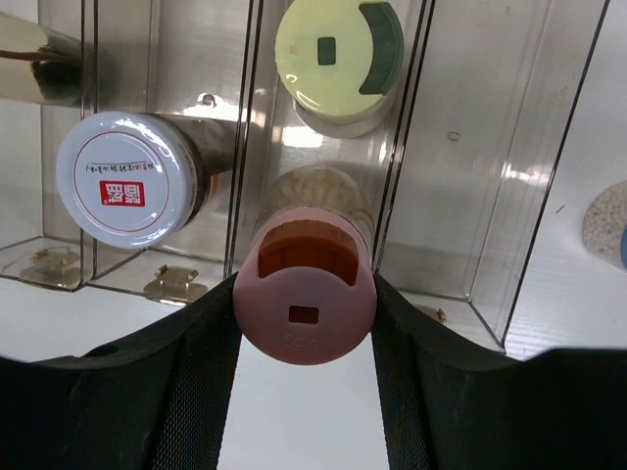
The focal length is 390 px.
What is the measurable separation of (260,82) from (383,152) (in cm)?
9.1

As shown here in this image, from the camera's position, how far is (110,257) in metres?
0.26

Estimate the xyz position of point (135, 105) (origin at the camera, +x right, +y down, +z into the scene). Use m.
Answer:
(-0.125, -0.085, 0.255)

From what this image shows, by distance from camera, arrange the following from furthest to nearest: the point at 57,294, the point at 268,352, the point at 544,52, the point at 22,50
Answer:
the point at 57,294
the point at 544,52
the point at 22,50
the point at 268,352

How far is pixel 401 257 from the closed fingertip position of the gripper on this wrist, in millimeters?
133

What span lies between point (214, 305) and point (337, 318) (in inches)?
1.55

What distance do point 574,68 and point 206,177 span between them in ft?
0.75

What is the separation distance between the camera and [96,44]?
0.760 ft

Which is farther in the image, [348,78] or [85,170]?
[85,170]

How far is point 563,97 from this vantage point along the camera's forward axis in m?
0.24

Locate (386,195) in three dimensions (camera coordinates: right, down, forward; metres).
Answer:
(0.043, -0.025, 0.256)

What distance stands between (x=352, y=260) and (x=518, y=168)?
0.18 metres

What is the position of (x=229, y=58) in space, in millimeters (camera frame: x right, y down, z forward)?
(-59, -111, 244)

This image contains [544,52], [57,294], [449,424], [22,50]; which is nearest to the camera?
[449,424]

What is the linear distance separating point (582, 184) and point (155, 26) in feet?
0.96

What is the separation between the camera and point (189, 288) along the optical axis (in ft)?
0.79

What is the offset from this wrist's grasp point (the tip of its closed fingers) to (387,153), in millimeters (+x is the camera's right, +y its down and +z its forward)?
(49, -71, 103)

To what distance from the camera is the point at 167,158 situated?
163 mm

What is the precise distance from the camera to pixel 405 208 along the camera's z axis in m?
0.26

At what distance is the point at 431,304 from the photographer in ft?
0.89

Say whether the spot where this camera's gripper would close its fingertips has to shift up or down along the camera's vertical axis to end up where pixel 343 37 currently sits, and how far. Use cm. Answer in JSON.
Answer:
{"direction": "up", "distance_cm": 8.8}

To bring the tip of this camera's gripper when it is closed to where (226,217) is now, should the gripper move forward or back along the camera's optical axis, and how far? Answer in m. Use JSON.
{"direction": "forward", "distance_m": 0.120}

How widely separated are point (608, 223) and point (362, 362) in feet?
0.61

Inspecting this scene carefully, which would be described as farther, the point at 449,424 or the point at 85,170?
the point at 85,170

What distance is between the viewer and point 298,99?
142 mm

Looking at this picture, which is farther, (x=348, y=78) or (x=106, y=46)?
(x=106, y=46)

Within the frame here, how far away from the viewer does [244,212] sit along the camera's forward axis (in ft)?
0.88
